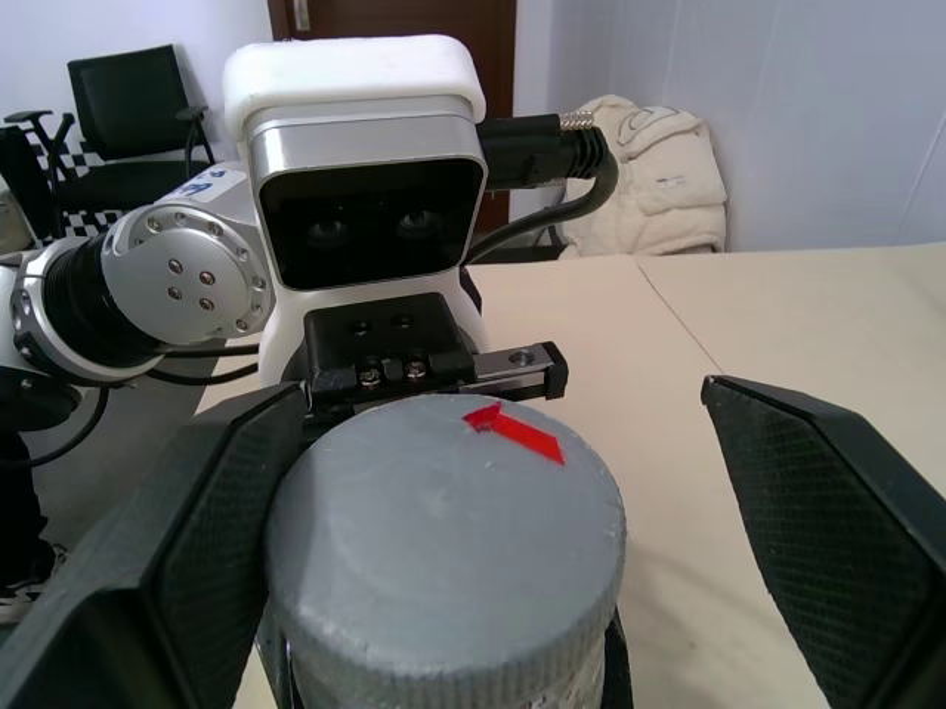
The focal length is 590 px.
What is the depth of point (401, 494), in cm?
7.8
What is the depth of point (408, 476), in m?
0.08
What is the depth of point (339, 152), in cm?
10.3
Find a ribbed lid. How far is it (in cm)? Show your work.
Pixel: (445, 560)
Edge pixels: (268, 551), (623, 551)
Apparent span = 623 − 268 = 355 px
Real span ≈ 4.5 cm
Depth = focal length × real span / apparent span = 590 × 4.5 / 355 = 7.5 cm
